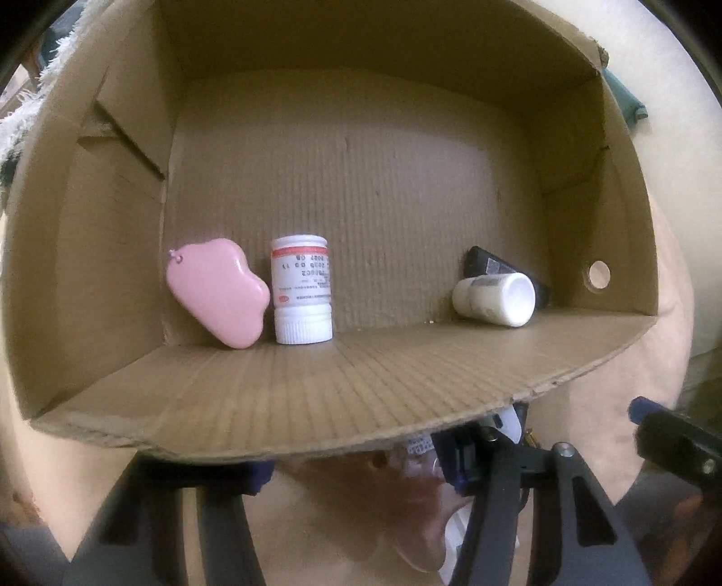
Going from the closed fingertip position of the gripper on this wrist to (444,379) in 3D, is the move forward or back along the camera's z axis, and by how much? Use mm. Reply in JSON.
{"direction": "back", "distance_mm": 57}

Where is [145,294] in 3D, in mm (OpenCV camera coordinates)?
(-104, -6, 106)

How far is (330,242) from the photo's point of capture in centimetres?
14.7

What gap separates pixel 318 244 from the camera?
127 mm

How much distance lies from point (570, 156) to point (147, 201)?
280 mm

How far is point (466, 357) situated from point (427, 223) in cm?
9.8

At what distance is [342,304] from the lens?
0.147 meters

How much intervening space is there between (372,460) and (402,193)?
0.490 ft

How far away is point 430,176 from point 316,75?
106mm

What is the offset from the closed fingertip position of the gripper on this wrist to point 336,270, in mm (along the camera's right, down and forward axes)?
(-11, -54, 17)

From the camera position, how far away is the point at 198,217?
0.424 ft

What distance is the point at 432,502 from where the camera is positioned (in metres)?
0.121

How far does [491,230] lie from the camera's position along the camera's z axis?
0.566 feet

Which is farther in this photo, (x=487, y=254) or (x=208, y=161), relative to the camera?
(x=487, y=254)

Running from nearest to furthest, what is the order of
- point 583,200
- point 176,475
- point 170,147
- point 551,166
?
1. point 176,475
2. point 170,147
3. point 583,200
4. point 551,166

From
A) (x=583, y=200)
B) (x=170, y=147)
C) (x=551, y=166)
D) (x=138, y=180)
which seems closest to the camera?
(x=138, y=180)

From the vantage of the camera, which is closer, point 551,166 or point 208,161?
point 208,161

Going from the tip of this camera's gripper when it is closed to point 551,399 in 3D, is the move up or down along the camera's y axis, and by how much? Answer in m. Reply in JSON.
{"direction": "down", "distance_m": 0.032}

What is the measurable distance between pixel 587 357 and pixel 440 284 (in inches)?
3.92

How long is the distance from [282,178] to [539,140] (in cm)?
21.0

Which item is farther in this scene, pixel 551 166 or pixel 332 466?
pixel 551 166

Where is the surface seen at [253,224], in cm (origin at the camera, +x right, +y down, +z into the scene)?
(-5.6, -4.4, 13.7)

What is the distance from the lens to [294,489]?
114 millimetres

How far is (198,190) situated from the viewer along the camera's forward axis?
128mm

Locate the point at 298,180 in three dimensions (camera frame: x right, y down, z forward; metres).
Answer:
(-0.033, -0.070, 0.142)

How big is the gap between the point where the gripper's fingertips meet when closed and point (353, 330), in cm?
2.8

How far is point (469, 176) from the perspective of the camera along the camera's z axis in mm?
168
